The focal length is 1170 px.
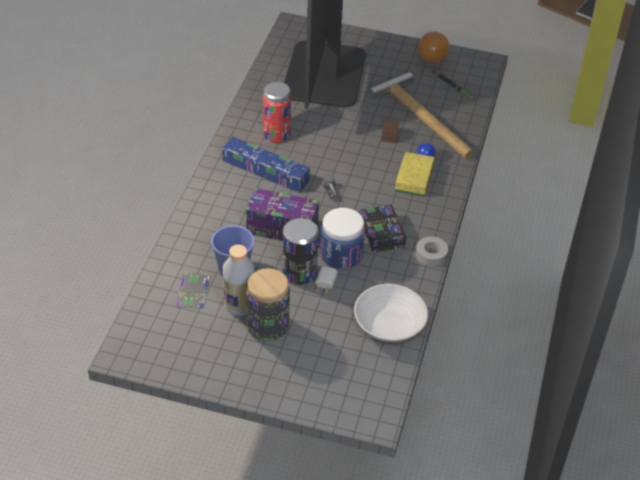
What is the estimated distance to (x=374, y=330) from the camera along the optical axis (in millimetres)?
2169

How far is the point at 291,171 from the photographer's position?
7.916 ft

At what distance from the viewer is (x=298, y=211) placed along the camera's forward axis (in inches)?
90.12

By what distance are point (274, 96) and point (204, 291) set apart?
468 millimetres

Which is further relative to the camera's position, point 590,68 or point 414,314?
point 590,68

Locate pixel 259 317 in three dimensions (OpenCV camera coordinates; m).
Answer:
(-0.108, 0.139, 2.099)

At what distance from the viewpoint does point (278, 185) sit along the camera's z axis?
2439mm

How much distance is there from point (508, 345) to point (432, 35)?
869 millimetres

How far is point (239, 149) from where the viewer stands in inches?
96.65

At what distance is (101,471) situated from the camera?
2.774 meters

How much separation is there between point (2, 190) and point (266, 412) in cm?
168.3

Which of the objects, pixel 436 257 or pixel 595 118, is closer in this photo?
pixel 436 257

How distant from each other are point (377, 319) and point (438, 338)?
3.062ft

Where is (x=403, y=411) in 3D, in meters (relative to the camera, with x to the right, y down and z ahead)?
(0.146, 0.299, 2.048)

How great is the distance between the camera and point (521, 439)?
2876 millimetres

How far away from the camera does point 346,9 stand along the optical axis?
162.29 inches

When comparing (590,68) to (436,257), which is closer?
(436,257)
